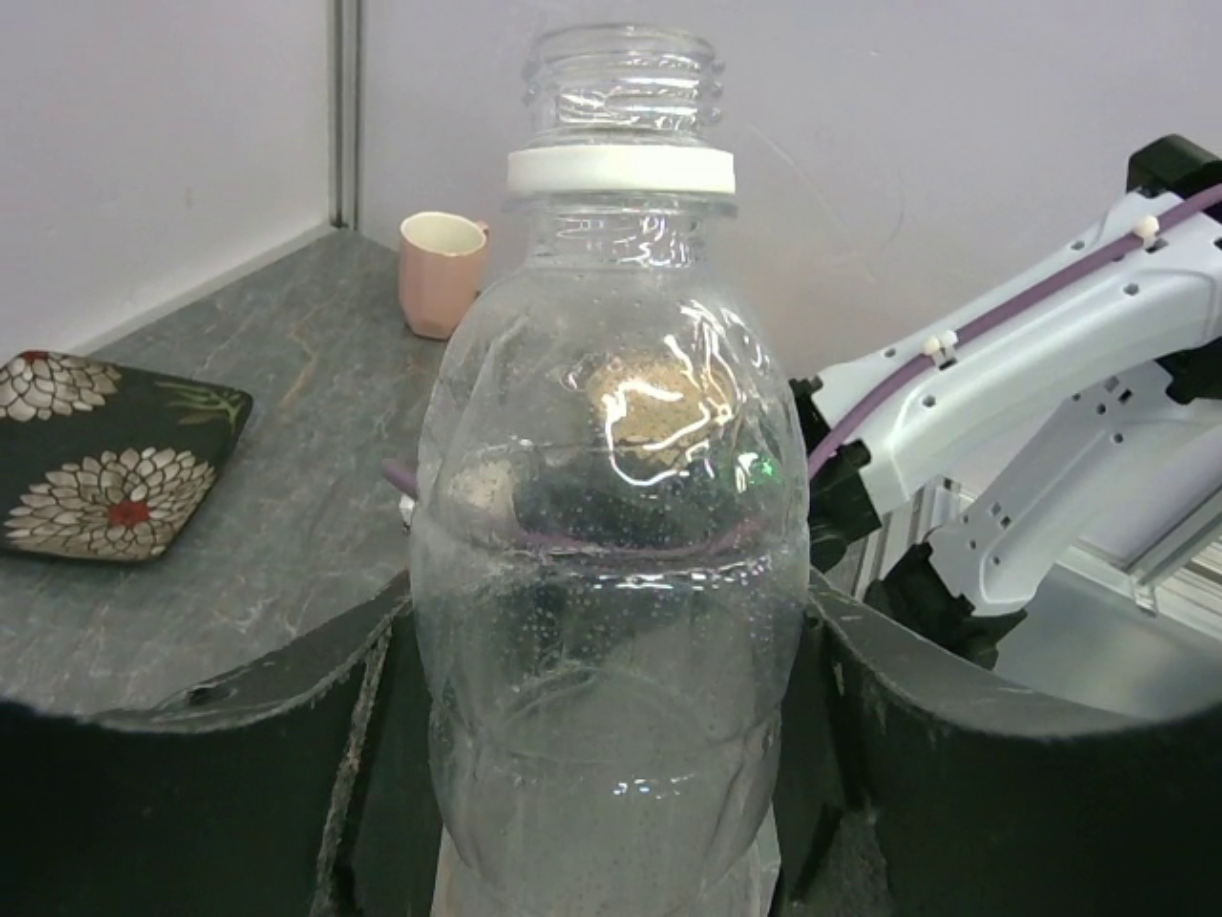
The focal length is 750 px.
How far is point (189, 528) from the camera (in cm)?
56.2
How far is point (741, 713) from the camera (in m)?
0.091
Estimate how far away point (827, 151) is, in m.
0.700
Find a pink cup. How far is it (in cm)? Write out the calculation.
Pixel: (443, 247)
Edge pixels: (443, 213), (443, 339)
Apparent span = 339 - 213 = 126 px
Real span ≈ 12.8 cm
Depth = focal length · real span / apparent span = 750 · 12.8 / 126 = 76.2 cm
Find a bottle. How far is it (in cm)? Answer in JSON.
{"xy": [608, 524], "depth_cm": 8.2}
